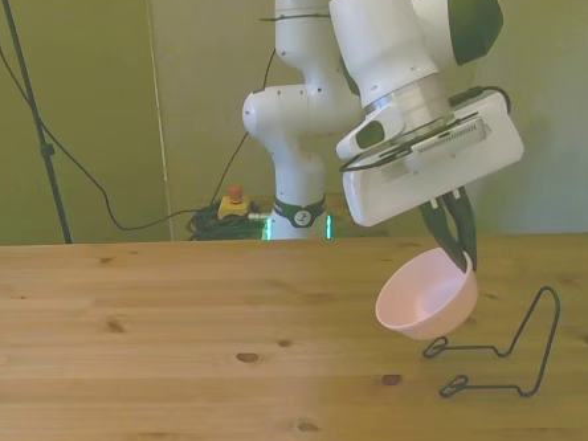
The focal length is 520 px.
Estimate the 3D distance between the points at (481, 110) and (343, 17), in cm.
18.0
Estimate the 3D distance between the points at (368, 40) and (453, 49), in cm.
12.7
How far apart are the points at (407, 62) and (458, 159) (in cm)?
12.1
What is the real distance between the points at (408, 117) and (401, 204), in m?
0.09
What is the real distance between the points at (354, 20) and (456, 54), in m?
0.15
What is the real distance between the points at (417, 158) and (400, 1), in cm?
16.0
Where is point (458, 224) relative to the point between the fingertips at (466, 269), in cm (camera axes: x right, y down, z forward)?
-1.8, -5.1, -1.8
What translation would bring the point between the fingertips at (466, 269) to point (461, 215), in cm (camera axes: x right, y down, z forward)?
-1.5, -6.1, -2.0
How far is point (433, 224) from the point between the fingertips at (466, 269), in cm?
7.0
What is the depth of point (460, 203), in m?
0.59
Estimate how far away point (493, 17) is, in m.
0.58
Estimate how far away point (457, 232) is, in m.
0.60
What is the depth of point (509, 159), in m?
0.58
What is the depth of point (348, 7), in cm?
54.7
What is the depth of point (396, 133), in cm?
55.7
